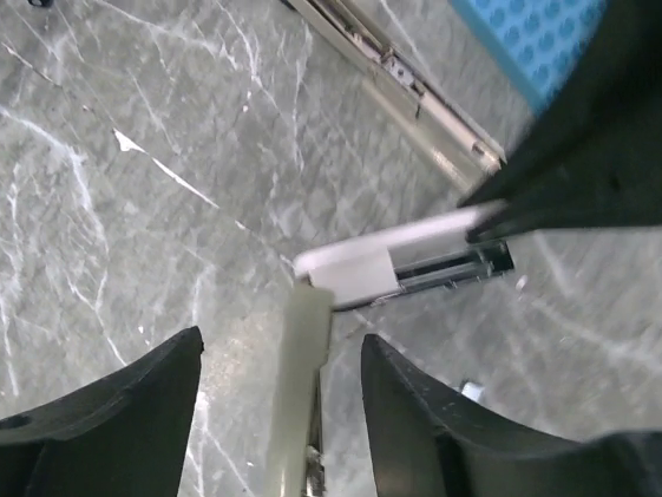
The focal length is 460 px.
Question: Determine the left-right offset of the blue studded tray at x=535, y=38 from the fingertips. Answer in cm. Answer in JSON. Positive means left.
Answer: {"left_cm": -15.8}

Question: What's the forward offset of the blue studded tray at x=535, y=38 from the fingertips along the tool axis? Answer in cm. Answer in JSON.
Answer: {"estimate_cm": 23.9}

